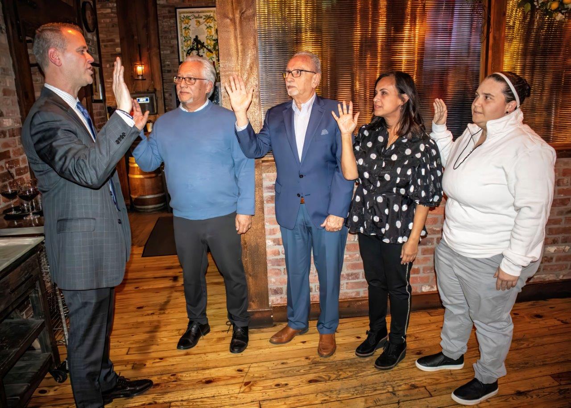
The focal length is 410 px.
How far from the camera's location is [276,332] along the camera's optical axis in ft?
9.74

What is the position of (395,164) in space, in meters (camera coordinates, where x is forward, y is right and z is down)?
(2.27, 0.61, -0.22)

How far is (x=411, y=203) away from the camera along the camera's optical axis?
235 cm

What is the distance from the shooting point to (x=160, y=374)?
2.57 m

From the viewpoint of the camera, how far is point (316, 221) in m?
2.52

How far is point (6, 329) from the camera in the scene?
2.36 metres

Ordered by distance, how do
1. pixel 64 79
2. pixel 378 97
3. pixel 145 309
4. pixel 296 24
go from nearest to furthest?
pixel 64 79
pixel 378 97
pixel 296 24
pixel 145 309

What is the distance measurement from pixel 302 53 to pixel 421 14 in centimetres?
101

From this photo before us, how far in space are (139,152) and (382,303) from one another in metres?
1.81

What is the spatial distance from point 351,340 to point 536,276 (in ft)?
5.42

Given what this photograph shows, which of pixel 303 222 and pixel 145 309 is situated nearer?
pixel 303 222

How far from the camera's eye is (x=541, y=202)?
1.88 m

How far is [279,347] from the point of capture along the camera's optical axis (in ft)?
9.24

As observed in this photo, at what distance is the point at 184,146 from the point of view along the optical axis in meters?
2.54

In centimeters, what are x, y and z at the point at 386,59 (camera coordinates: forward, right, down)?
(285, 71, -101)

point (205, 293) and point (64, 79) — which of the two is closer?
point (64, 79)

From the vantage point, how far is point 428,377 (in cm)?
245

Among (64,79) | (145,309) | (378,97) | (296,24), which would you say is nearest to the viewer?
(64,79)

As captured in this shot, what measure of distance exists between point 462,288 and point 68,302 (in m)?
2.07

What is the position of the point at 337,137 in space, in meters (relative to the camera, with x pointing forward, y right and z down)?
(2.46, 0.31, -0.40)

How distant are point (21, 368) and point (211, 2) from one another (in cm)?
679

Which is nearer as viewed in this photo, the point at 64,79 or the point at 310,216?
the point at 64,79

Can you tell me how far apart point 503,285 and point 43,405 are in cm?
261
